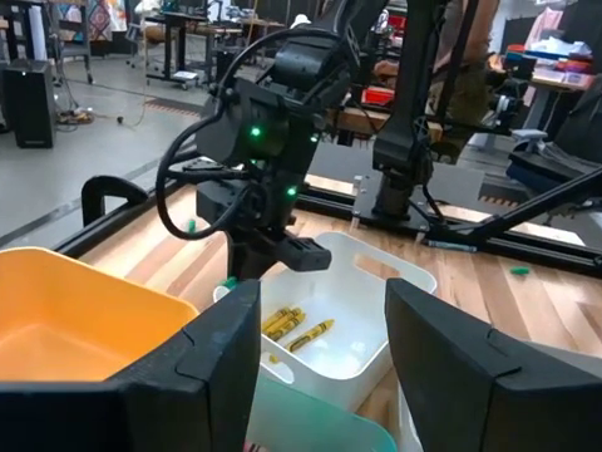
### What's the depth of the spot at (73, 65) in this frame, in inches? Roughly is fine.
209 in

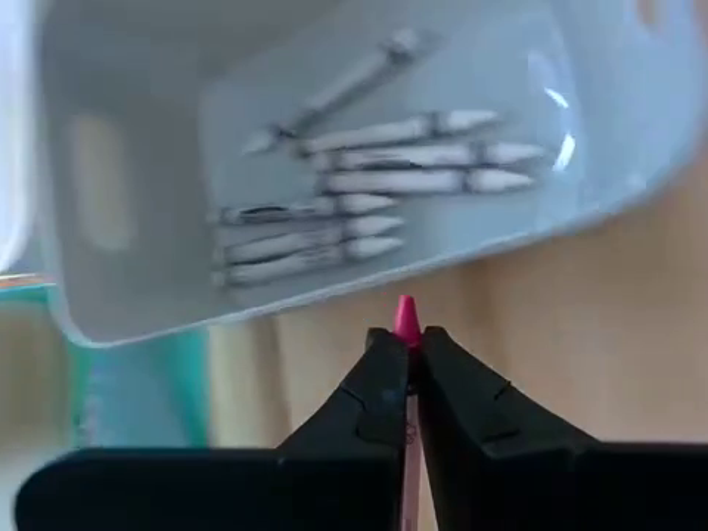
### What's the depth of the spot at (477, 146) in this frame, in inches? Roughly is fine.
7 in

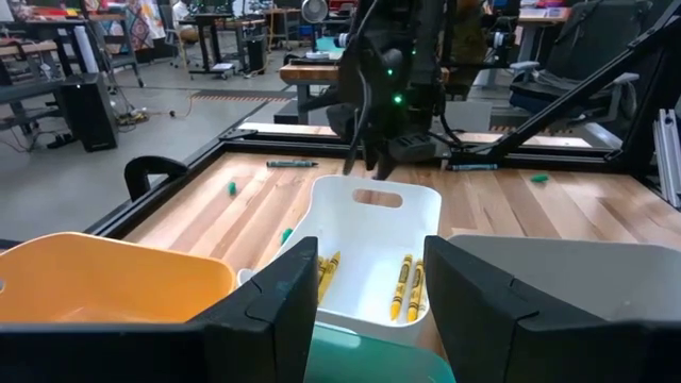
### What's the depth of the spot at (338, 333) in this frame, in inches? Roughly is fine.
9 in

